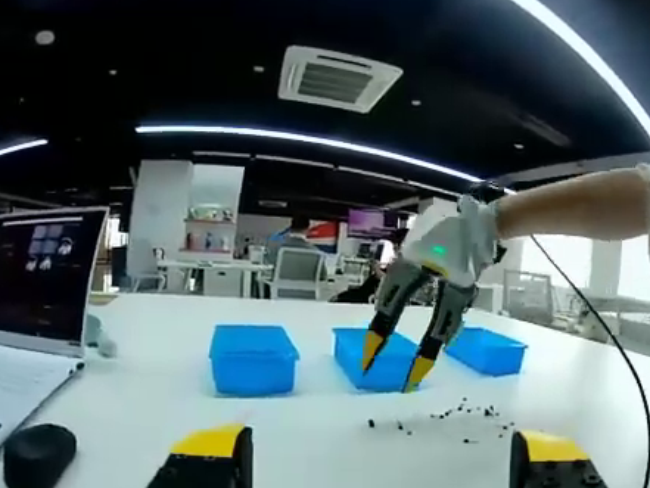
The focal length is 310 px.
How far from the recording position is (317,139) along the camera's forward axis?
385.7cm

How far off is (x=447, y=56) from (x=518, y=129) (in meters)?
1.392

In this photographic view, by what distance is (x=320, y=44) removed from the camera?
2110 millimetres

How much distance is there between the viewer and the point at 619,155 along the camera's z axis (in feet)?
7.683

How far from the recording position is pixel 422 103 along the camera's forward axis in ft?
9.127

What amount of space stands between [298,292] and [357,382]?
2.511 meters

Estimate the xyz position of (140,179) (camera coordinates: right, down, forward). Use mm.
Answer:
(-3176, -1204, 4585)

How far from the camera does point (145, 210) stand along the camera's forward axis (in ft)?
15.003

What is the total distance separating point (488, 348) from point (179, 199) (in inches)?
203.52

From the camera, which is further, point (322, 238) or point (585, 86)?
point (322, 238)

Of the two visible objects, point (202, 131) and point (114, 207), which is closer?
point (202, 131)

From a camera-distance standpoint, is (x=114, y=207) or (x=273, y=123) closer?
(x=273, y=123)

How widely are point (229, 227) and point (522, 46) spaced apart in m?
3.814

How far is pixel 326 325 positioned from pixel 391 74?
7.189ft

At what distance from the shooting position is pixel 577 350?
625 millimetres

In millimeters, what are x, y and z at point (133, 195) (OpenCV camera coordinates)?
(-3280, -934, 4535)

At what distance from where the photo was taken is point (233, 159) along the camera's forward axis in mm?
4954

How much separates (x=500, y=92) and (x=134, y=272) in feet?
13.110

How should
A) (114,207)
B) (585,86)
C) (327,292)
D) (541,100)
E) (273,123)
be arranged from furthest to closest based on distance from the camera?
(114,207)
(273,123)
(327,292)
(541,100)
(585,86)

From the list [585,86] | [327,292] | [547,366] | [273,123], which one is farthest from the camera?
[273,123]

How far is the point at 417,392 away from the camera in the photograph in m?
0.393

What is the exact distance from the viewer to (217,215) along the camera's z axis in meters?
4.033

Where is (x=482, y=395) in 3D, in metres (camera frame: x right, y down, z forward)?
(0.230, 0.222, 0.376)
